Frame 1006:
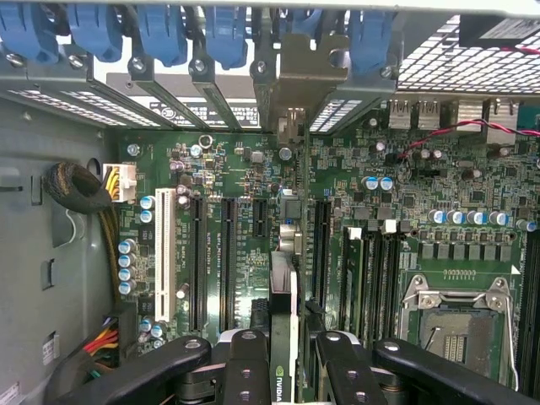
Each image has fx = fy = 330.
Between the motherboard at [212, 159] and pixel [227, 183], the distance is 18 mm.
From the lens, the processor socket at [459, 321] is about 225 mm away.
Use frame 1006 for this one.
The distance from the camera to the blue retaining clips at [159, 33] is 94 mm.
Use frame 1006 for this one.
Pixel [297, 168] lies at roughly 219 mm from the camera.
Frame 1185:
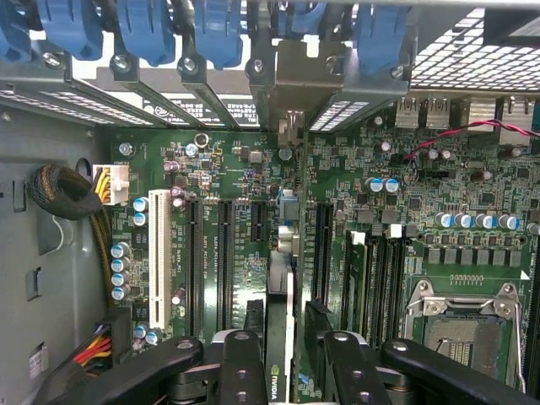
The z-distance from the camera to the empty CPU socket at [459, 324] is 216 mm.
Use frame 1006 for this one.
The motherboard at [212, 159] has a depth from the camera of 220 mm.
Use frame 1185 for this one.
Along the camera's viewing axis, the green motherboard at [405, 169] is 208 mm out.
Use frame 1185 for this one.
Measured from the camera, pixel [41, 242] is 160 mm away.
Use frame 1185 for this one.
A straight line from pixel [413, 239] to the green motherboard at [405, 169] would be 46 mm long.
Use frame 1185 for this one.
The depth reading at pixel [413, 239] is 213 mm.
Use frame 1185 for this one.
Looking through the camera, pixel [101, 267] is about 213 mm away.
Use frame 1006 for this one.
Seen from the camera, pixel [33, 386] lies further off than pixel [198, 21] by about 56 mm.
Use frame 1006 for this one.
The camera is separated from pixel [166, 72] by 110 mm.
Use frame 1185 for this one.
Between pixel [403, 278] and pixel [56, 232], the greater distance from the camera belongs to pixel [403, 278].
